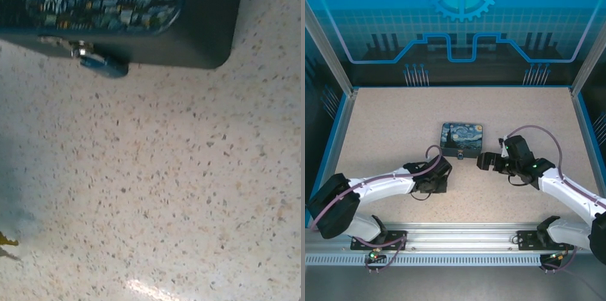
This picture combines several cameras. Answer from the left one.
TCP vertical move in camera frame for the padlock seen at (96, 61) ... up
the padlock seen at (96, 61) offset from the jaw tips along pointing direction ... 6.0 inches
